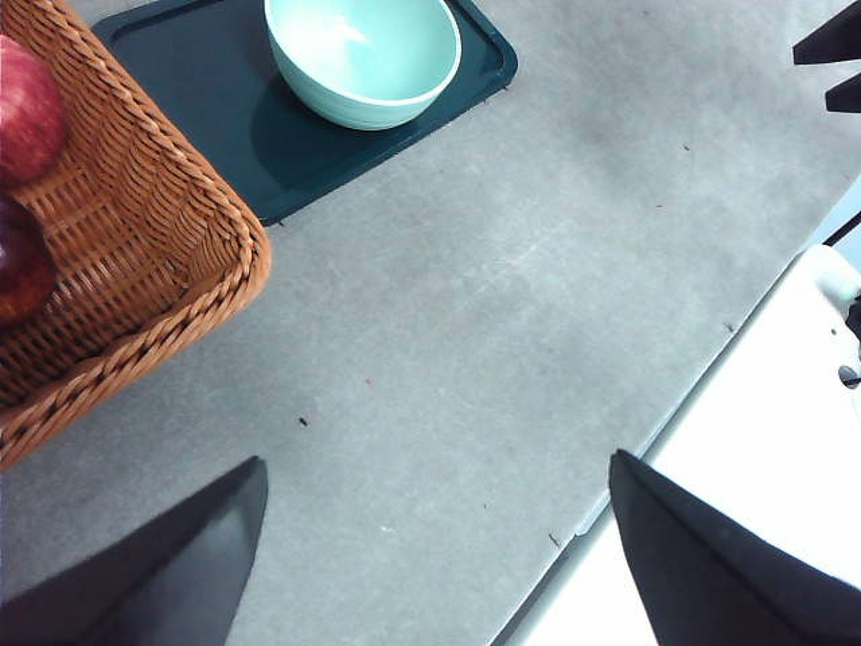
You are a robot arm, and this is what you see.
**Where, left or right, would the red apple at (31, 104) be in a top-bottom flipped copy of the picture?**
left

**Suppose the red apple moved straight down the image without any sideways drift. Would it end up in the left half of the frame?**
yes

